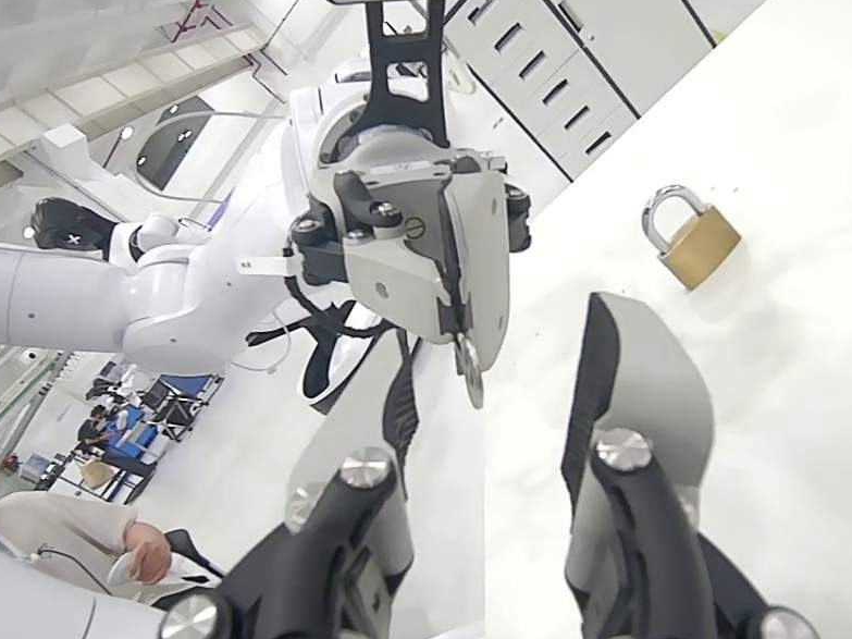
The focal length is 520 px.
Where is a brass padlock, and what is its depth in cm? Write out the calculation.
Location: (705, 240)
Opposite edges: (660, 257), (711, 206)
Apparent size = sqrt((711 - 660)^2 + (257 - 206)^2) = 72 px
True size ≈ 4.1 cm
Depth = focal length * true size / apparent size = 520 * 4.1 / 72 = 29.6 cm
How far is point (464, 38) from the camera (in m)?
1.900
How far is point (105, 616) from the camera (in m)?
0.355
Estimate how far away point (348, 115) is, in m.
0.256
